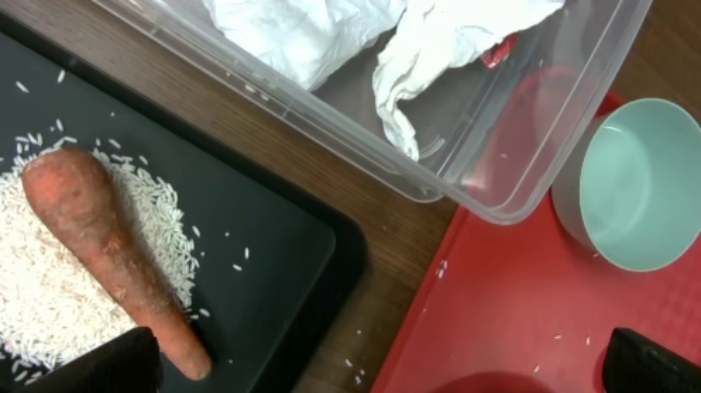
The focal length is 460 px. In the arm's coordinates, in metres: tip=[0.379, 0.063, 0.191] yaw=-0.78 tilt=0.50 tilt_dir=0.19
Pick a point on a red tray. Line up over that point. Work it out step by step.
Red tray: pixel (521, 307)
Spot straight below the gripper: (288, 228)
Gap right in the image ≈ 0.171 m
Gap up in the image ≈ -0.065 m
Image right, in the arm's axes = (cos(yaw), sin(yaw)) = (cos(-0.78), sin(-0.78)) = (0.711, -0.703)
Image up, in the arm's axes = (-sin(yaw), cos(yaw)) = (0.703, 0.711)
Move = gap right · image right + gap up · image up = 0.171 · (0.711, -0.703) + (-0.065) · (0.703, 0.711) = (0.076, -0.166) m
New position = tip + move = (0.379, 0.063) + (0.076, -0.166) = (0.455, -0.103) m
Distance to move = √(0.076² + (-0.166)²) = 0.183 m
Lined up before moving (within 0.02 m)? 0.183 ≥ 0.02, so no
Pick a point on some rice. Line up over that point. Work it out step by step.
Rice: pixel (44, 313)
Spot straight below the gripper: (288, 228)
Gap right in the image ≈ -0.131 m
Gap up in the image ≈ -0.042 m
Image right, in the arm's axes = (cos(yaw), sin(yaw)) = (cos(-0.78), sin(-0.78)) = (0.711, -0.703)
Image up, in the arm's axes = (-sin(yaw), cos(yaw)) = (0.703, 0.711)
Move = gap right · image right + gap up · image up = -0.131 · (0.711, -0.703) + (-0.042) · (0.703, 0.711) = (-0.123, 0.062) m
New position = tip + move = (0.379, 0.063) + (-0.123, 0.062) = (0.256, 0.125) m
Distance to move = √((-0.123)² + 0.062²) = 0.138 m
Lined up before moving (within 0.02 m)? 0.138 ≥ 0.02, so no
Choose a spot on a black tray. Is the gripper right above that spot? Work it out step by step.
Black tray: pixel (274, 302)
Spot straight below the gripper: (288, 228)
Gap right in the image ≈ -0.009 m
Gap up in the image ≈ -0.047 m
Image right, in the arm's axes = (cos(yaw), sin(yaw)) = (cos(-0.78), sin(-0.78)) = (0.711, -0.703)
Image up, in the arm's axes = (-sin(yaw), cos(yaw)) = (0.703, 0.711)
Move = gap right · image right + gap up · image up = -0.009 · (0.711, -0.703) + (-0.047) · (0.703, 0.711) = (-0.039, -0.027) m
New position = tip + move = (0.379, 0.063) + (-0.039, -0.027) = (0.340, 0.036) m
Distance to move = √((-0.039)² + (-0.027)²) = 0.047 m
Lined up (within 0.02 m)? 0.047 ≥ 0.02, so no
